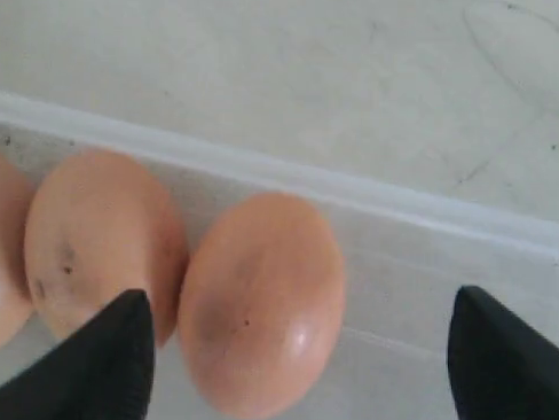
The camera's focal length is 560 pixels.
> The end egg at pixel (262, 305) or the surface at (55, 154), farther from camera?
the surface at (55, 154)
